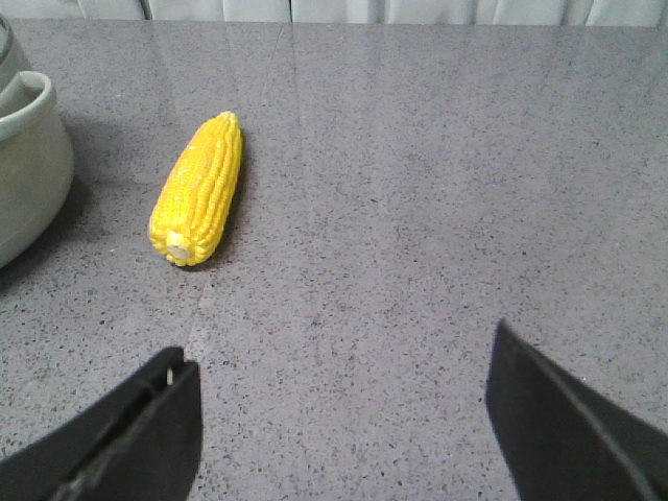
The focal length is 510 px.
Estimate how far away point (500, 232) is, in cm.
41.3
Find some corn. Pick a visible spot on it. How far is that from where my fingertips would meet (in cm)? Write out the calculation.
Where the fingertips would meet: pixel (344, 379), depth: about 11.7 cm
Corn: pixel (191, 211), depth: about 36.6 cm
Ahead = object depth - fingertip depth = 36.6 - 11.7 = 24.9 cm
Right of the fingertips: about -10.2 cm
Down from the fingertips: about -5.1 cm
Total distance = sqrt(ahead^2 + right^2 + down^2) = sqrt(24.9^2 + (-10.2)^2 + (-5.1)^2) = 27.4 cm
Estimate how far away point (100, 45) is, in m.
0.65
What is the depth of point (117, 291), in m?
0.37
